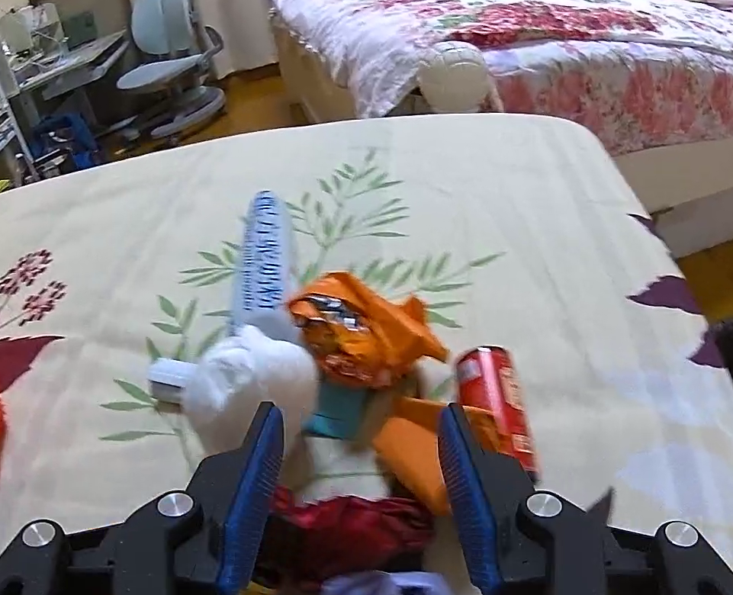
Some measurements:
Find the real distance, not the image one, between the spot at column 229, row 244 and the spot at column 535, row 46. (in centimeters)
About 58.3 centimetres.
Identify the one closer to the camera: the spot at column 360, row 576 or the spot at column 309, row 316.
The spot at column 360, row 576.
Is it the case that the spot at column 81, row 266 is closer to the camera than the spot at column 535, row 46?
Yep.
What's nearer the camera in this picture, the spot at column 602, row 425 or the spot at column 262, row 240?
The spot at column 602, row 425.
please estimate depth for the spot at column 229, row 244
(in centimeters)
About 27.8 centimetres.
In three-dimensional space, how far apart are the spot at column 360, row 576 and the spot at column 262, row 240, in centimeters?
About 15.1 centimetres.
